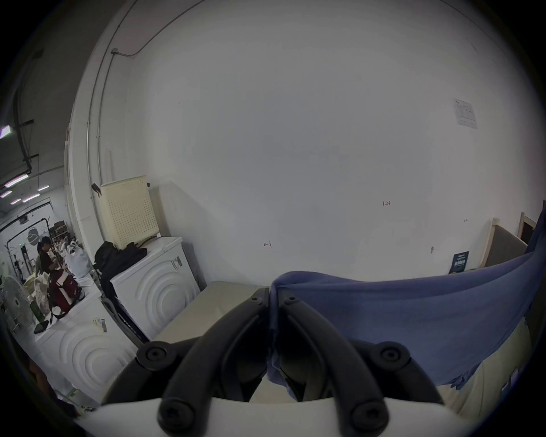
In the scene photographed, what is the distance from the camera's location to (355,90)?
53.0cm

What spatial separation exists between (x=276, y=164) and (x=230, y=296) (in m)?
0.776

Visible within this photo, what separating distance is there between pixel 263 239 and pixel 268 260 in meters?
0.135

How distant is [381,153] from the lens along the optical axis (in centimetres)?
59.1

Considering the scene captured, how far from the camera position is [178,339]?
54.0 centimetres

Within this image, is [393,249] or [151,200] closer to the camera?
[393,249]

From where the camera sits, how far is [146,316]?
61.7cm

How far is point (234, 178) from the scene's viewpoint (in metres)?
0.849

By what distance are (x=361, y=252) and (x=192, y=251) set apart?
115.2 cm

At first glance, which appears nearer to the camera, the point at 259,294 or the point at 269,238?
the point at 259,294

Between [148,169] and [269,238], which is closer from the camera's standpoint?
[269,238]

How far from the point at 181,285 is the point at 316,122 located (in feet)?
4.072

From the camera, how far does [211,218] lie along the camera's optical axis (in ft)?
3.214

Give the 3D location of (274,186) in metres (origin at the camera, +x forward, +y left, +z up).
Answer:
(0.796, -0.006, 0.165)

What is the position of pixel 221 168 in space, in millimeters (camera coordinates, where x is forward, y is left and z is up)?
(853, 289, 287)

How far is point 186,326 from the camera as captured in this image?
0.629 m

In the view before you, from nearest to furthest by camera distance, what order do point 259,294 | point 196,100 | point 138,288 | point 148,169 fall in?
point 259,294 → point 138,288 → point 196,100 → point 148,169

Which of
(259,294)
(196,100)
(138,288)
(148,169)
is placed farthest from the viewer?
(148,169)

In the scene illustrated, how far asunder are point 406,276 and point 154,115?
2086mm

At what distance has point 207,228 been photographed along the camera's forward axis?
1017mm

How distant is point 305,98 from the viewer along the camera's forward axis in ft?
2.017

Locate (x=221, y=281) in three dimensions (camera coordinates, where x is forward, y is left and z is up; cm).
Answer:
(102.0, 35.4, -42.8)

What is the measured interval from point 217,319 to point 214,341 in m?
0.827
